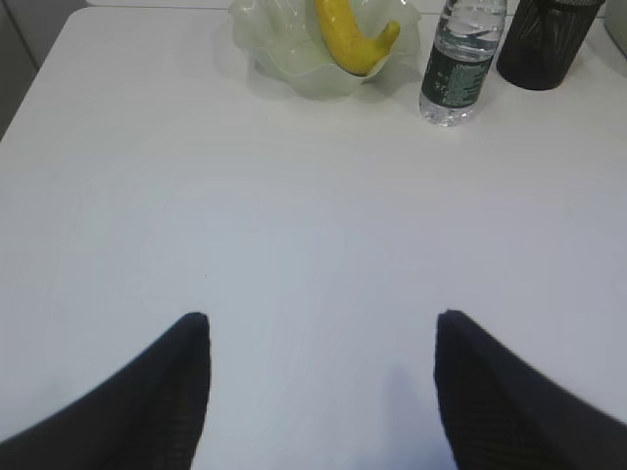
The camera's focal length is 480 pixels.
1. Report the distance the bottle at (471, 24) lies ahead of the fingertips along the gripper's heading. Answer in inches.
14.5 inches
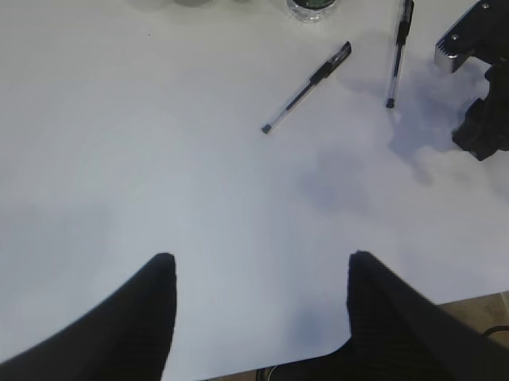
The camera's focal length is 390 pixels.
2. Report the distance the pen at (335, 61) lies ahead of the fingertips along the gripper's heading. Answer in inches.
14.6 inches
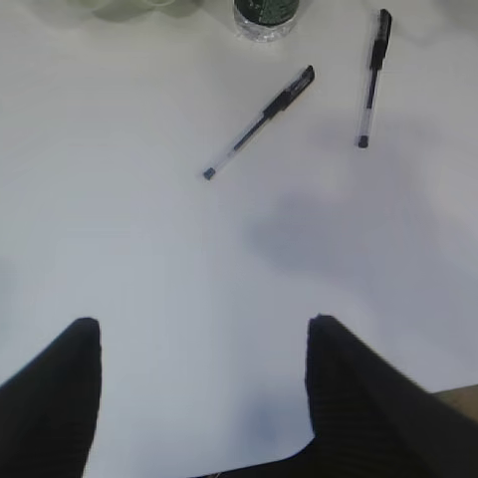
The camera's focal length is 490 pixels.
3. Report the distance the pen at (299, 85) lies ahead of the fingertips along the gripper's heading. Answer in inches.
14.7 inches
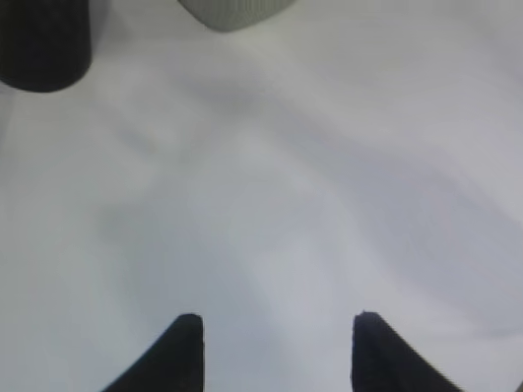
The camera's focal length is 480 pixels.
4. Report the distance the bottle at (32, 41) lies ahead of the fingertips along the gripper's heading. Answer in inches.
9.7 inches
